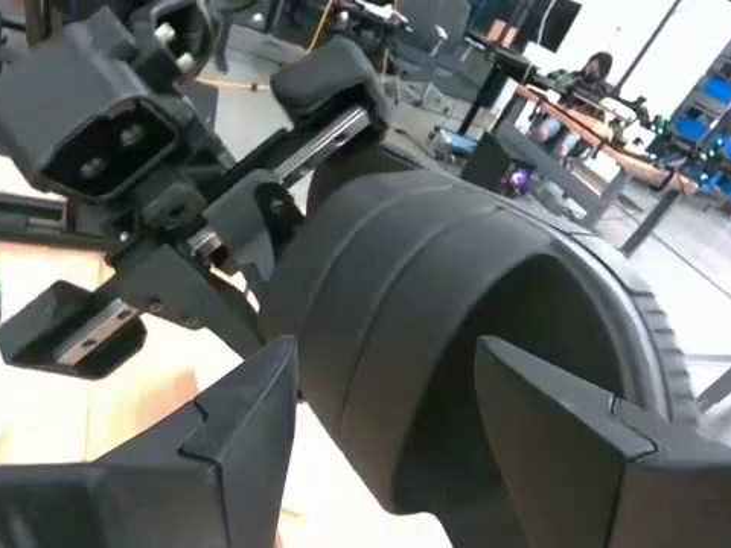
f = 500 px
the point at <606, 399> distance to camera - 8 cm
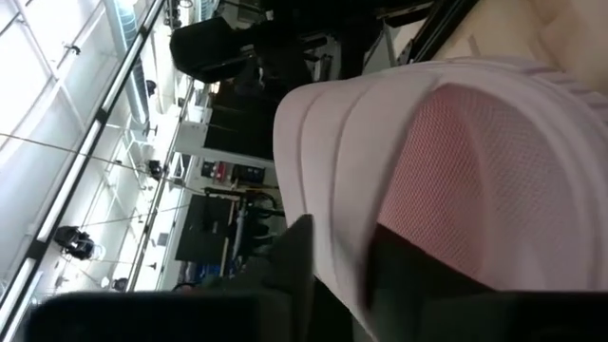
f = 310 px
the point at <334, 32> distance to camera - 19 cm
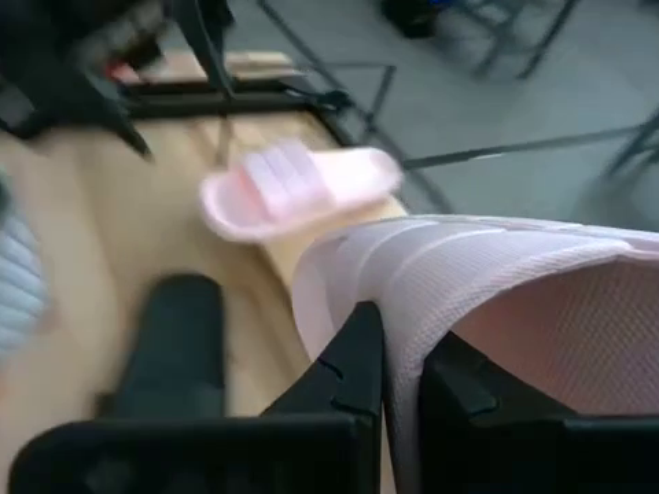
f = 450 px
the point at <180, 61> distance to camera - 74 cm
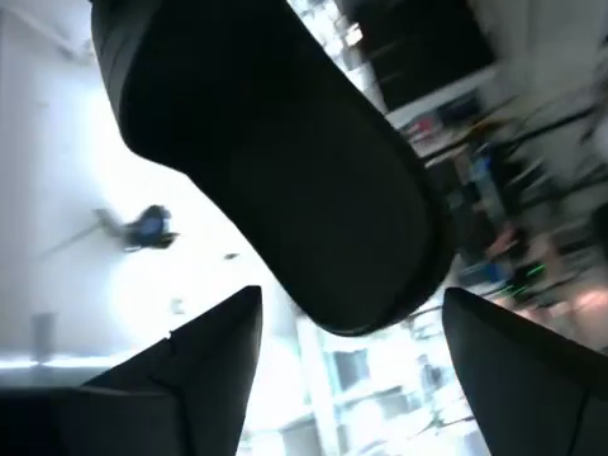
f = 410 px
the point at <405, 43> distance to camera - 539 cm
